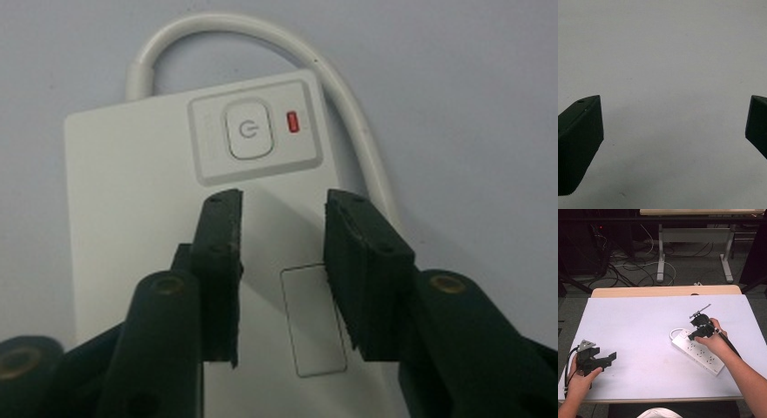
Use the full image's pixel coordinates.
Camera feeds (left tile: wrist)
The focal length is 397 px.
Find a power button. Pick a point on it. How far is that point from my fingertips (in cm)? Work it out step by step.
Where the fingertips would meet: at (279, 222), depth ≈ 11.2 cm
Power button: at (246, 129), depth ≈ 12.0 cm
Forward = object depth - fingertip depth = 12.0 - 11.2 = 0.8 cm
Right of the fingertips ≈ -0.9 cm
Down from the fingertips ≈ -2.8 cm
Total distance = √(forward² + right² + down²) = √(0.8² + (-0.9)² + (-2.8)²) = 3.0 cm
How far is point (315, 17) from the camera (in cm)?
15.5
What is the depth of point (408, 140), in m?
0.142
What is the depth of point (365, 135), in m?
0.134
